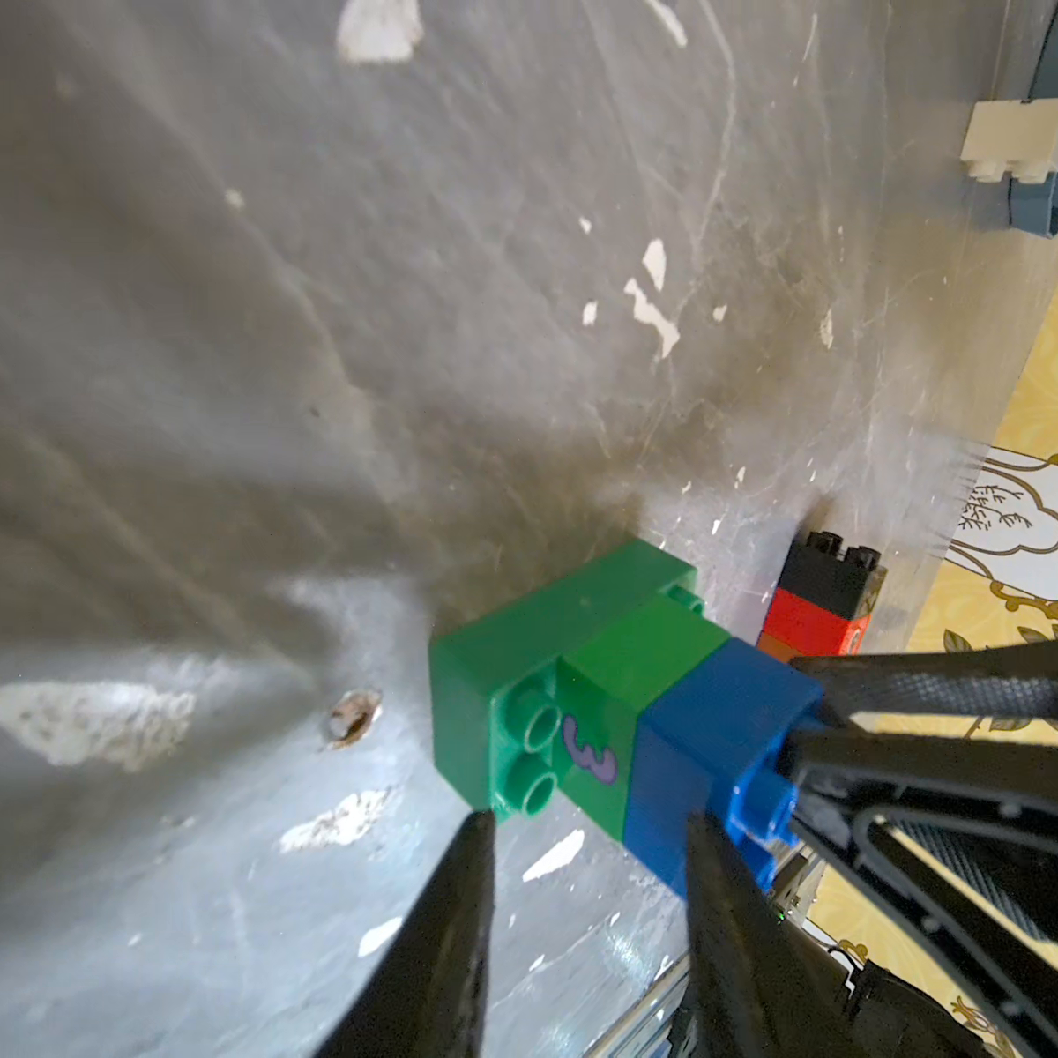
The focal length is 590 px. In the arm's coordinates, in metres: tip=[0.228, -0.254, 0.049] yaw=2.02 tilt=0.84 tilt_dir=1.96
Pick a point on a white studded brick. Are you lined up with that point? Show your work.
White studded brick: pixel (1021, 138)
Going straight down, the gripper lands at: (482, 756)
Offset right in the picture: about 0.269 m
Offset up in the picture: about 0.098 m
Picture right, in the arm's axes = (cos(yaw), sin(yaw)) = (cos(2.02), sin(2.02)) = (-0.434, 0.901)
Picture up, in the arm's axes = (-sin(yaw), cos(yaw)) = (-0.901, -0.434)
Move = offset right * picture right + offset up * picture up = 0.269 * (-0.434, 0.901) + 0.098 * (-0.901, -0.434) = (-0.205, 0.200) m
Target = tip + move = (0.228, -0.254) + (-0.205, 0.200) = (0.023, -0.054) m
Distance to move = sqrt((-0.205)^2 + 0.200^2) = 0.286 m
Lined up (within 0.02 m)? 0.286 >= 0.02, so no
